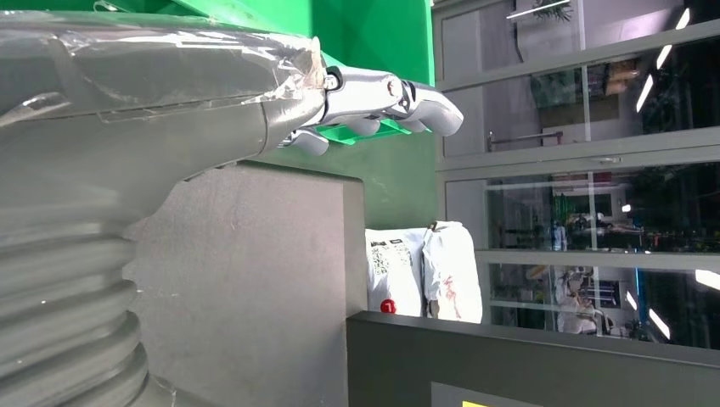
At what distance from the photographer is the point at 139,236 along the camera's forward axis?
0.202 m
